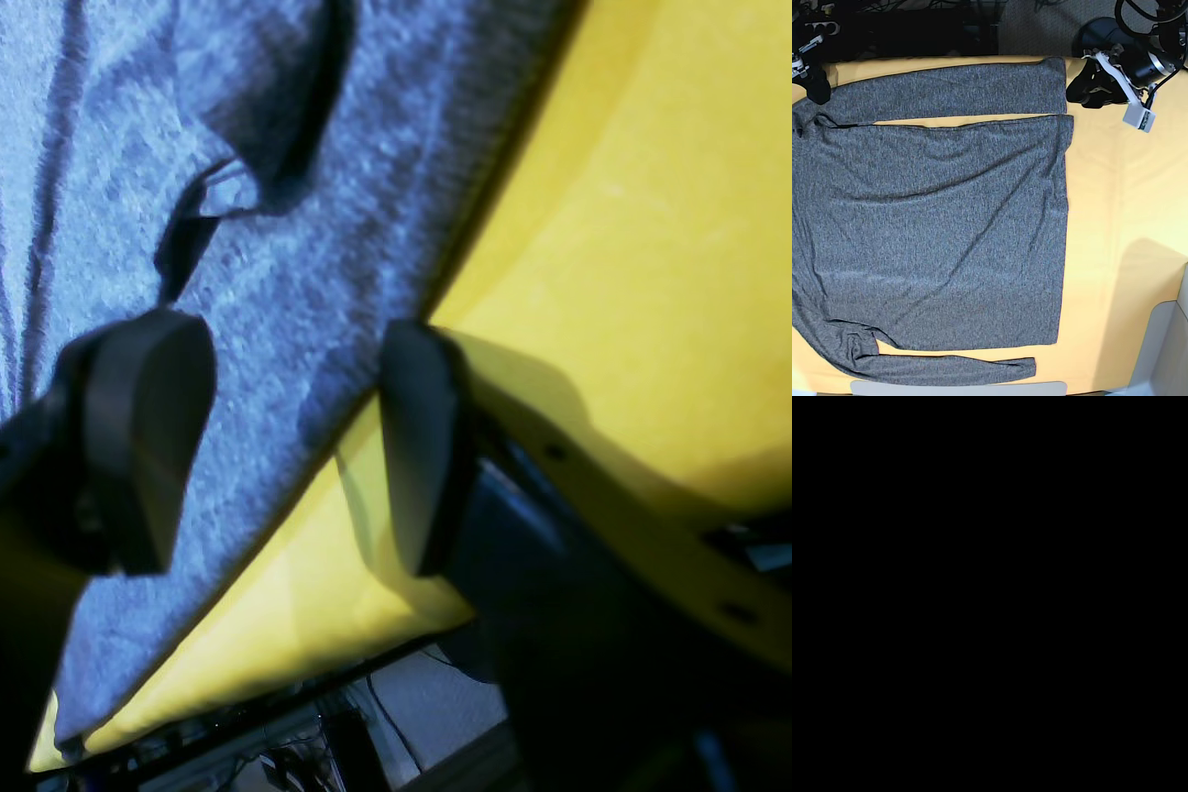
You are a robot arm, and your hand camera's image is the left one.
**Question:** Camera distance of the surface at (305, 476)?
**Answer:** 15.6 cm

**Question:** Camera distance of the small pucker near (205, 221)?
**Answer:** 17.1 cm

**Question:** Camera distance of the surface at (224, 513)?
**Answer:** 17.8 cm

